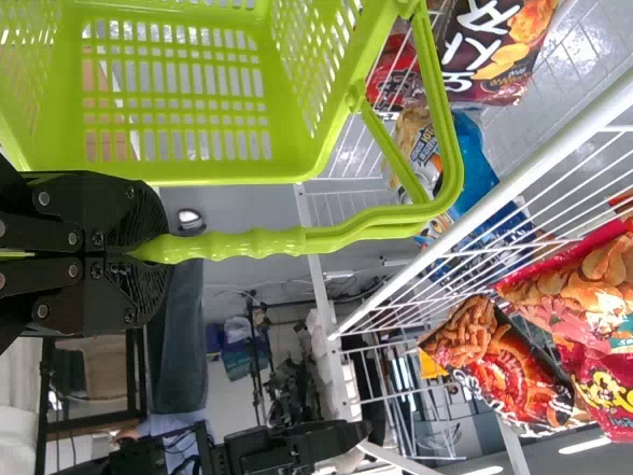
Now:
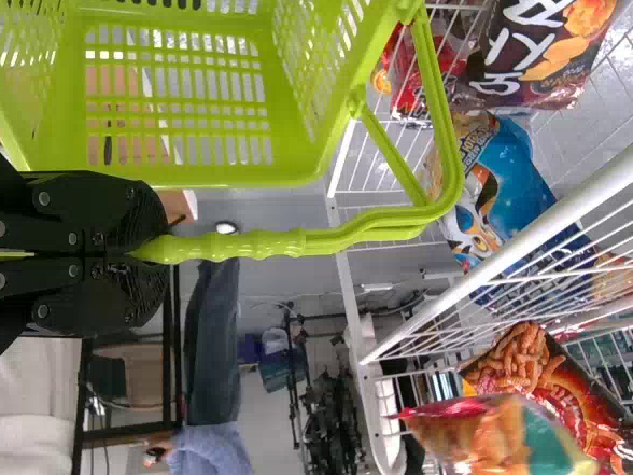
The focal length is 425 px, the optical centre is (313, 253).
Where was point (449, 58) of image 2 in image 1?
[410, 56]
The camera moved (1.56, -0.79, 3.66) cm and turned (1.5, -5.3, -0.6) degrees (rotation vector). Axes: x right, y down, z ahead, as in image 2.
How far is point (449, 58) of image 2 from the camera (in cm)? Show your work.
In image 1: (410, 56)
Lens distortion: small
Corrected for the turn = (410, 56) rotated by (-1.5, 5.3, 0.6) degrees = (453, 66)
Disparity in y = 66 - 58 = 8 px, too small to triangulate
Estimated depth ≈ 44.0 cm
